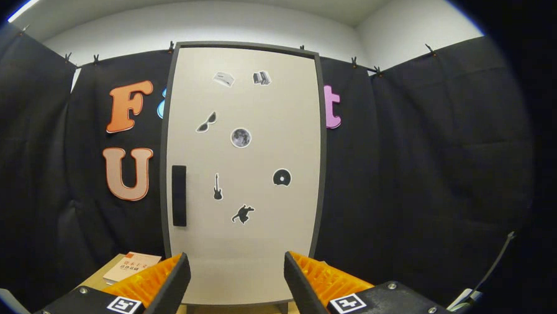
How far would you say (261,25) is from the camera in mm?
1132

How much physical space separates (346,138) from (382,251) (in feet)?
2.73

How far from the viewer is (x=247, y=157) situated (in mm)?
393

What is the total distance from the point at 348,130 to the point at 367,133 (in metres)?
0.15

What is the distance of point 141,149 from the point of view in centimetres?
81.5

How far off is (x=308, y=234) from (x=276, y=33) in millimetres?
1374

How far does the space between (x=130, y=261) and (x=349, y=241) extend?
1.16m

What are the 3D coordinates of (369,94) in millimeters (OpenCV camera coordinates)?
(630, -479, 1222)

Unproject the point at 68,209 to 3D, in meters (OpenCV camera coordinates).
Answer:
(-1.083, 0.297, 0.599)

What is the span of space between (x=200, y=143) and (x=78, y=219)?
1.00m

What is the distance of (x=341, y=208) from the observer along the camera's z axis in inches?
43.87

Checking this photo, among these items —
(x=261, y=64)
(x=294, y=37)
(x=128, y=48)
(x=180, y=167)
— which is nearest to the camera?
(x=180, y=167)

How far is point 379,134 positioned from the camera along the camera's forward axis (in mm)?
1215

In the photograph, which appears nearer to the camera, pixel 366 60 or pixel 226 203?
pixel 226 203

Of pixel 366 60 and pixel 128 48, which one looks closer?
pixel 128 48

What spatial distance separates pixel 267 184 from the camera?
400 millimetres

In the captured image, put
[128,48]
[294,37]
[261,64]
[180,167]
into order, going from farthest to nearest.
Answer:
[294,37], [128,48], [261,64], [180,167]

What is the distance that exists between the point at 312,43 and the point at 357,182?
1.10 metres

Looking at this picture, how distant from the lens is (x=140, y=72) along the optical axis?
2.789ft

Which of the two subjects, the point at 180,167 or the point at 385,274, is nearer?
the point at 180,167

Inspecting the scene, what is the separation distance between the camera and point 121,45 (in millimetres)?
844

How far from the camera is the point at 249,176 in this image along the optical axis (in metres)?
0.39

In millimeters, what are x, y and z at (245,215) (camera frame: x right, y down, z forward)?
(-62, 132, 381)
